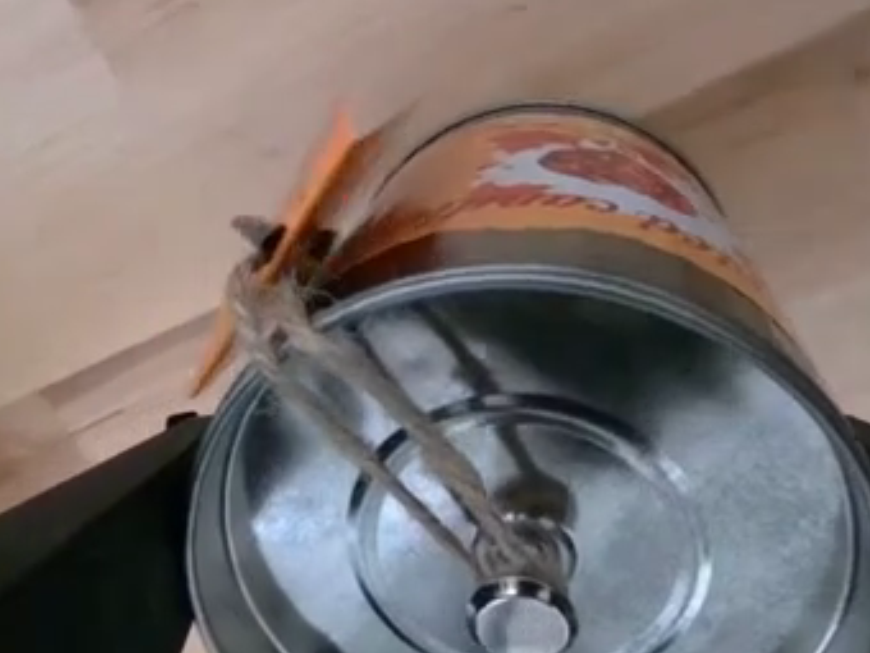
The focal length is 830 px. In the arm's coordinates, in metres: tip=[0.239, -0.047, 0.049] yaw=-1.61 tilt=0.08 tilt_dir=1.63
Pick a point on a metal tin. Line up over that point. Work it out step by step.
Metal tin: pixel (523, 515)
Going straight down, the gripper lands at: (528, 460)
Offset right in the picture ≈ -0.001 m
Offset up in the picture ≈ 0.007 m, ignoring height (the point only appears below the landing spot because of the viewpoint)
Picture right, in the arm's axes = (cos(yaw), sin(yaw)) = (cos(-1.61), sin(-1.61)) = (-0.039, -0.999)
Picture up, in the arm's axes = (-sin(yaw), cos(yaw)) = (0.999, -0.039)
Move = offset right × picture right + offset up × picture up = -0.001 × (-0.039, -0.999) + 0.007 × (0.999, -0.039) = (0.007, 0.001) m
New position = tip + move = (0.239, -0.047) + (0.007, 0.001) = (0.246, -0.046) m
Length of the move = √(0.007² + 0.001²) = 0.007 m
Lined up already (within 0.02 m)? 0.007 < 0.02, so yes
